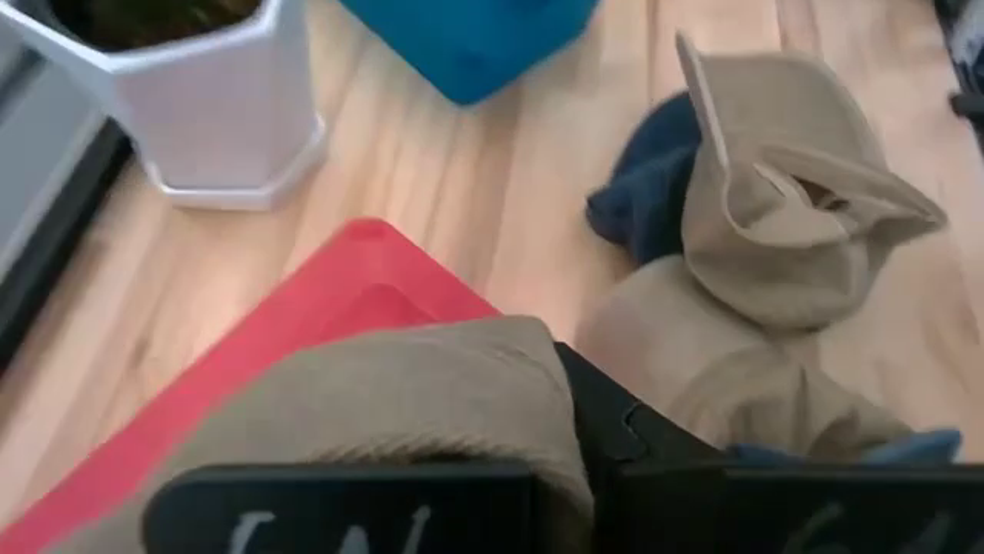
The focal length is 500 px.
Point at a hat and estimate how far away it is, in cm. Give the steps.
Pixel: (801, 210)
Endpoints: (684, 74), (863, 300)
Size in the image = √((863 - 684)² + (300 - 74)²) = 288 px
Real size ≈ 18.3 cm
Depth = focal length · real size / size in the image = 500 · 18.3 / 288 = 31.8 cm
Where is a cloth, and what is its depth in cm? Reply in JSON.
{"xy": [634, 210], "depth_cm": 33.9}
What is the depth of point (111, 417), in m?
0.293
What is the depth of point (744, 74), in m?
0.392
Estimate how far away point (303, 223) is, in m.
0.359
